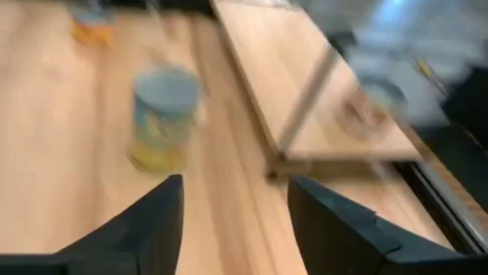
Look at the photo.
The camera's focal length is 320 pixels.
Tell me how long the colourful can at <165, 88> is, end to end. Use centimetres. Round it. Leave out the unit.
11
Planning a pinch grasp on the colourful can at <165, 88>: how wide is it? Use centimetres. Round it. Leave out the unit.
5
